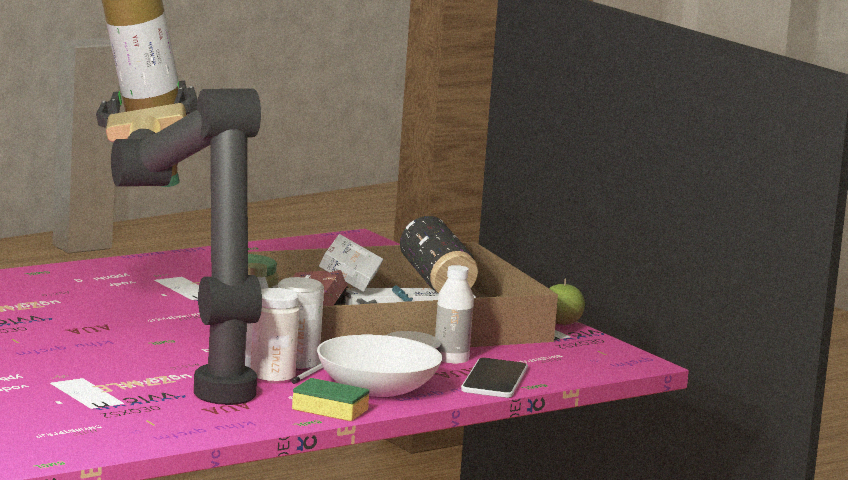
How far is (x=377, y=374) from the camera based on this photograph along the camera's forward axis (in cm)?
360.1

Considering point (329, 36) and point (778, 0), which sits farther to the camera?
point (329, 36)

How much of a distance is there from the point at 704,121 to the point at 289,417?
3.271ft

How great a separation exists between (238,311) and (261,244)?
84.0 centimetres

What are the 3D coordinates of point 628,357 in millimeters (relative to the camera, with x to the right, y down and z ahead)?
(305, 175, 3923)

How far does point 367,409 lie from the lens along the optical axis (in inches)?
141.54

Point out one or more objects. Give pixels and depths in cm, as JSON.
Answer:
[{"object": "box", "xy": [351, 262], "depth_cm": 397.5}, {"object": "jar", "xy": [435, 251], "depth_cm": 400.3}]

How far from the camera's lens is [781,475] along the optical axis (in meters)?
4.125

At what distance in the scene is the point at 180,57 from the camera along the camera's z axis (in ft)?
23.939

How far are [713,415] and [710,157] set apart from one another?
1.371ft

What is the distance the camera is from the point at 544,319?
395.6cm

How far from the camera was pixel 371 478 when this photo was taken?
5.448 meters

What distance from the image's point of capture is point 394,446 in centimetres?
564.9

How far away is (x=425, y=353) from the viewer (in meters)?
3.735

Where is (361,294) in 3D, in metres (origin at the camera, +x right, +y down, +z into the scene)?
(-0.095, 0.083, 4.001)

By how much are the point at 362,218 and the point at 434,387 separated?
3.805m

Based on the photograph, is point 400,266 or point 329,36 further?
point 329,36

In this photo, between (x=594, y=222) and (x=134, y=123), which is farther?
(x=594, y=222)
